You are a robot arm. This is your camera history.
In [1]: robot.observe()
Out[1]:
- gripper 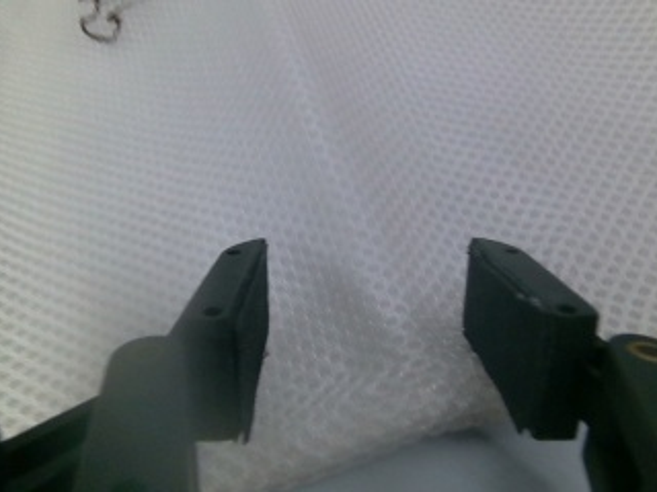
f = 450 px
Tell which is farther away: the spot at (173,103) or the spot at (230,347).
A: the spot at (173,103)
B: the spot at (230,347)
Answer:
A
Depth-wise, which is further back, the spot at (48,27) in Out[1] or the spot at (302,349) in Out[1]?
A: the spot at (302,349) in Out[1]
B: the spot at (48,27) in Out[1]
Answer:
B
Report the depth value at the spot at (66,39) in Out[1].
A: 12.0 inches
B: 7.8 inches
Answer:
B
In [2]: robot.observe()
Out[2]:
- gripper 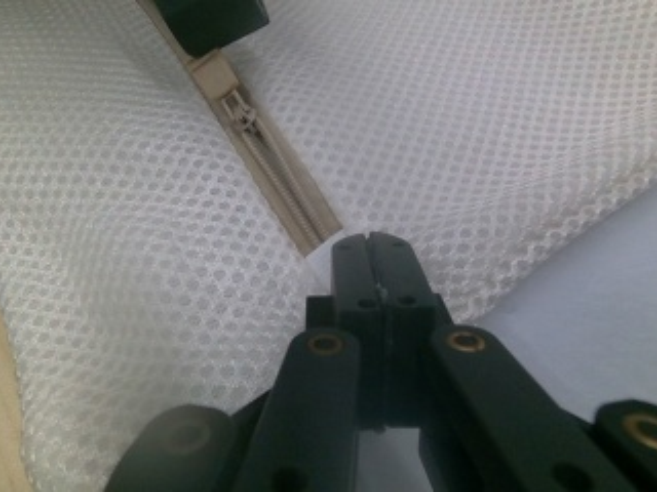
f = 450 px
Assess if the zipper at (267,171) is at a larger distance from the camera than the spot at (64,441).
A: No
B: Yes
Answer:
B
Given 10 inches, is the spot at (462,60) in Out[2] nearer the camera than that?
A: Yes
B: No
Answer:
A
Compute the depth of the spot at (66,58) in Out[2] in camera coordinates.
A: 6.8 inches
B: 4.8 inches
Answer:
B
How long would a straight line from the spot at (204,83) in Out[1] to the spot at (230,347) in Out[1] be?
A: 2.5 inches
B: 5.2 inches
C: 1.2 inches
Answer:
B
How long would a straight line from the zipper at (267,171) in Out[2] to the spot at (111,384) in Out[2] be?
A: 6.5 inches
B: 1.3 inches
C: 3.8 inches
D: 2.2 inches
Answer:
D
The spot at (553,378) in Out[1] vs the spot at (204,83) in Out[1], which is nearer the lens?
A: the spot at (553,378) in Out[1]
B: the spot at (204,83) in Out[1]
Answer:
A
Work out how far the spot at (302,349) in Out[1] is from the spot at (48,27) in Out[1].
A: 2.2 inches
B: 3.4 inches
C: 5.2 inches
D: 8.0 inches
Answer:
D
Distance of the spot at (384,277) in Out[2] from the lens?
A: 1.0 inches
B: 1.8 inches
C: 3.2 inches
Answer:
C
